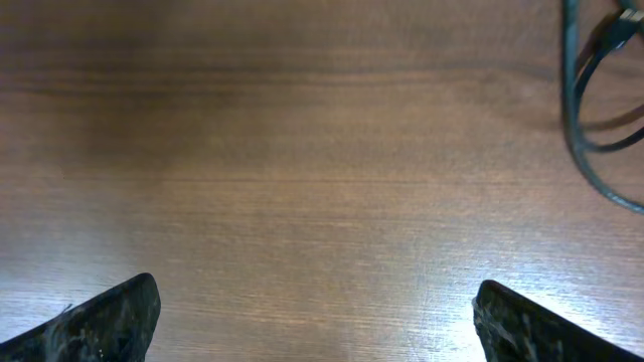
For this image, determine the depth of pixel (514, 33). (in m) It's roughly 0.232 m from the lens.
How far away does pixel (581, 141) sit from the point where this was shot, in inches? 8.9 in.
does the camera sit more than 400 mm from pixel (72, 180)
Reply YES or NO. NO.
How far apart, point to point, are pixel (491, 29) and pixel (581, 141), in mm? Approximately 101 mm.
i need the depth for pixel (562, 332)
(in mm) The depth is 65 mm.
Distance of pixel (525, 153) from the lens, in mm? Depth: 230 mm.
